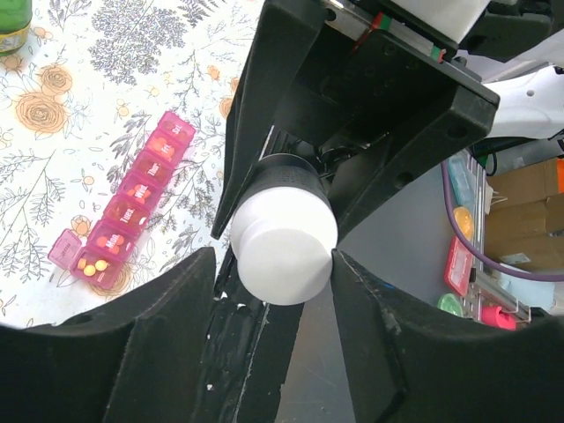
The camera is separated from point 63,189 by 33.0 cm.
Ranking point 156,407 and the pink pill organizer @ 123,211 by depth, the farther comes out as the pink pill organizer @ 123,211.
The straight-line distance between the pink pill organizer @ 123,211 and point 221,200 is 19.3 cm.
